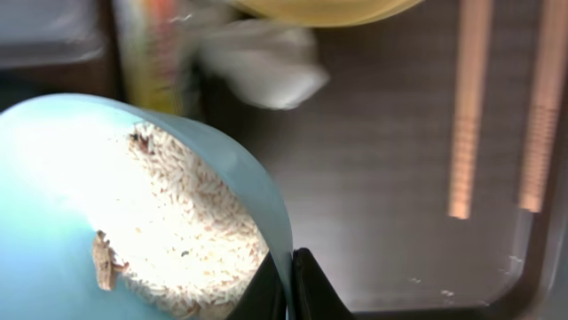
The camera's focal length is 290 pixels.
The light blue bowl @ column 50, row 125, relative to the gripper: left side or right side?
Left
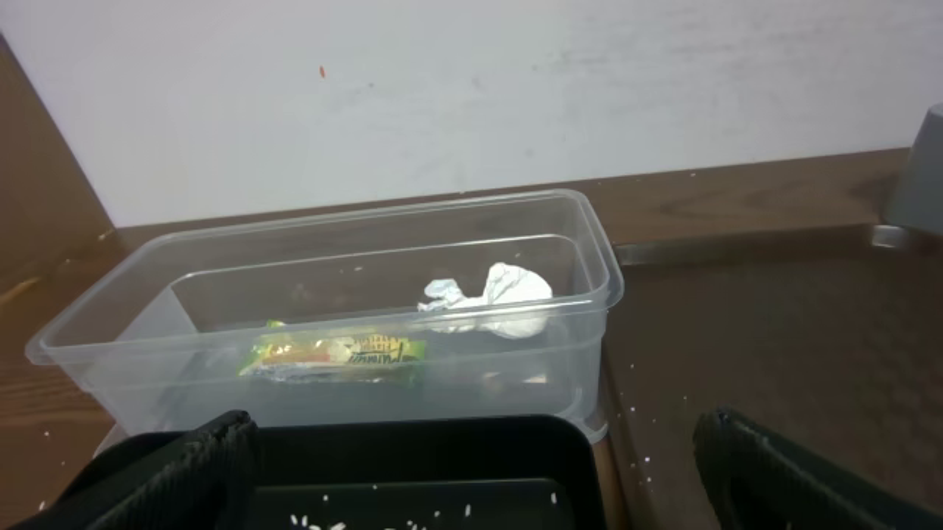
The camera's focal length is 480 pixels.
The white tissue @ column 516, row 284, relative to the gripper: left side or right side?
Right
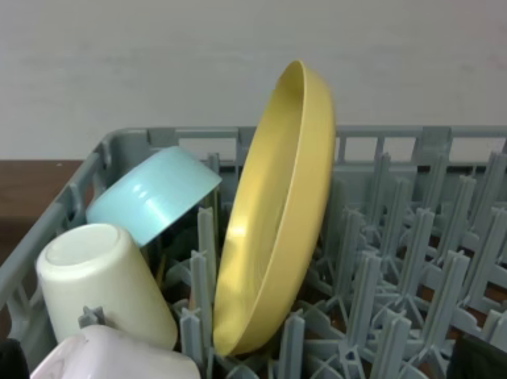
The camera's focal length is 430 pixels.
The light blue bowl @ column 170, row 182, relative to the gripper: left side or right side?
Left
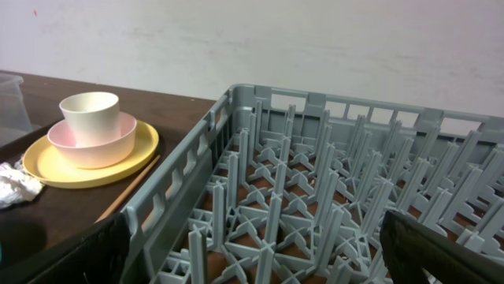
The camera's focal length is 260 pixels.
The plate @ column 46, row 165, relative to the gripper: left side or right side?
Left
